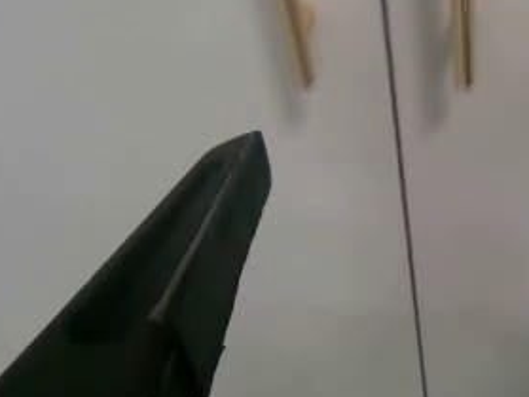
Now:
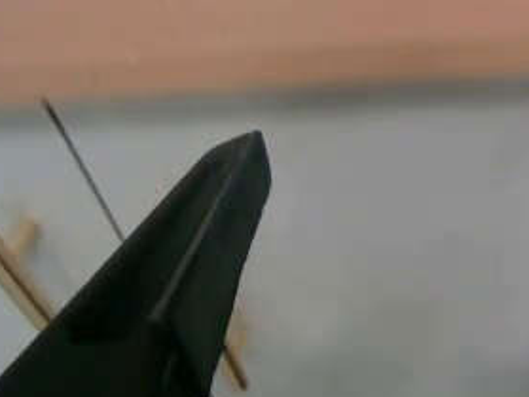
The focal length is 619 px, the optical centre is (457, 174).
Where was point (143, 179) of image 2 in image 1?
out of view
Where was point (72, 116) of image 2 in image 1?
out of view
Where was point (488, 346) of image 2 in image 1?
out of view
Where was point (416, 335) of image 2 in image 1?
out of view
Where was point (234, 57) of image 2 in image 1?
out of view
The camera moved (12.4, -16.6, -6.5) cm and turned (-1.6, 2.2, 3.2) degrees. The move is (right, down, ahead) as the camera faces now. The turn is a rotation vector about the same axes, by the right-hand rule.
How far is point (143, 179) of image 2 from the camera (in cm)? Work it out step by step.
Same point in image 1: out of view, so can't triangulate
Depth ≈ 27.2 cm
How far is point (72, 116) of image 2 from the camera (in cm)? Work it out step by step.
Same point in image 1: out of view, so can't triangulate
Depth ≈ 24.3 cm
